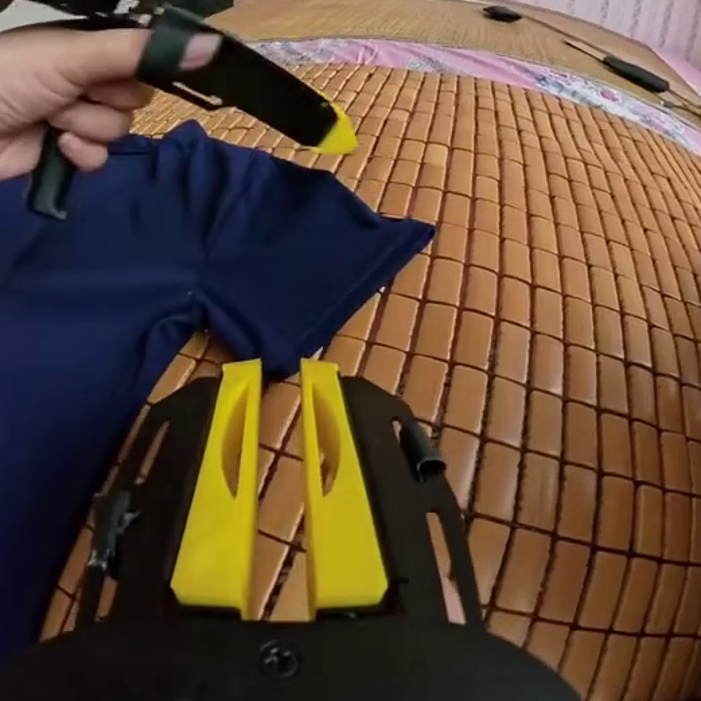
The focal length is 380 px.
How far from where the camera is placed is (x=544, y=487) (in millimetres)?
178

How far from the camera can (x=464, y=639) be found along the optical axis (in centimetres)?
4.7

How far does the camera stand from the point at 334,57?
511 millimetres

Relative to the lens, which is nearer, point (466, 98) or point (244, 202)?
point (244, 202)

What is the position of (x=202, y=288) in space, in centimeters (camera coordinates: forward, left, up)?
(24.2, 9.9, 4.3)

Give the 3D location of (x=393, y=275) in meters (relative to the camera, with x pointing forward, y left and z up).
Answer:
(0.251, -0.029, 0.050)

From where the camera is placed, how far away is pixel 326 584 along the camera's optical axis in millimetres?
59

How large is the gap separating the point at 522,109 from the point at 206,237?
41.8 cm

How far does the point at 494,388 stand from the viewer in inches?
8.18

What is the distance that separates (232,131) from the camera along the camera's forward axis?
1.252 feet

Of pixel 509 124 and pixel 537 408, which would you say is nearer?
pixel 537 408

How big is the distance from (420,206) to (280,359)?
0.173m

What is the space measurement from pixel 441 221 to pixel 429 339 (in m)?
0.111

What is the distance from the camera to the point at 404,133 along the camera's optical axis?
35.9 centimetres

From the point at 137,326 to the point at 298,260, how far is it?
11.9cm

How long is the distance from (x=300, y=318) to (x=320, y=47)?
608mm

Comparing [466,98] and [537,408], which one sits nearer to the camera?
[537,408]

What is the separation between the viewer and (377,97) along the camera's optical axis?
41.0cm

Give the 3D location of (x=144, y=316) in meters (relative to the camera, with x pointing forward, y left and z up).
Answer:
(0.231, 0.139, 0.024)

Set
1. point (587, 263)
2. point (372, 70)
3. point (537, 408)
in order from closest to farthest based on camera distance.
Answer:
point (537, 408)
point (587, 263)
point (372, 70)

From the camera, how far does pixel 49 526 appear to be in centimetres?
15.6

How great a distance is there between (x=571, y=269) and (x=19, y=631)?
0.435 metres

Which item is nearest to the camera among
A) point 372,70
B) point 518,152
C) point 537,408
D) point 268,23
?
point 537,408
